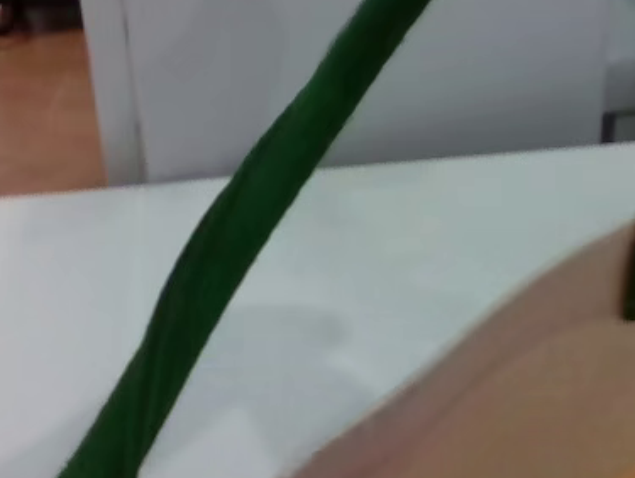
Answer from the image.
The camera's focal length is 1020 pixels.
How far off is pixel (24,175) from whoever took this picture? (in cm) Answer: 224cm
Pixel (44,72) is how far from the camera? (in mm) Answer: 2794mm
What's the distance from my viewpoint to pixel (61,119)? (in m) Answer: 2.50m
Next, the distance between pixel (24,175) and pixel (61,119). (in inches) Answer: 12in
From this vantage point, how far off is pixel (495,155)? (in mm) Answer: 800mm
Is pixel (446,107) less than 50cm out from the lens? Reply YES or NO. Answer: NO
